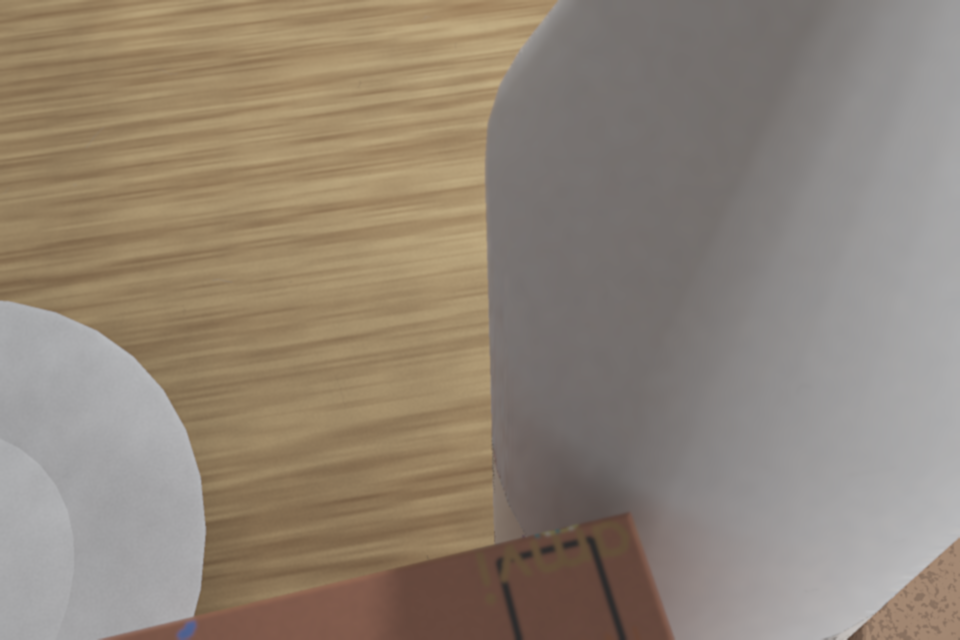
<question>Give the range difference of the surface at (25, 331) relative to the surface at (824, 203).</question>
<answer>Approximately 282 mm</answer>
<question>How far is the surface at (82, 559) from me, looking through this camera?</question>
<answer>Approximately 331 mm</answer>
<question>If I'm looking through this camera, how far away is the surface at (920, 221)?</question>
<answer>Approximately 87 mm</answer>
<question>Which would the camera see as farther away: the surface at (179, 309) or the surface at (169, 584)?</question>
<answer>The surface at (179, 309)</answer>
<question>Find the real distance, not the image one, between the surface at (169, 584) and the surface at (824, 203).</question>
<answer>Approximately 281 mm</answer>
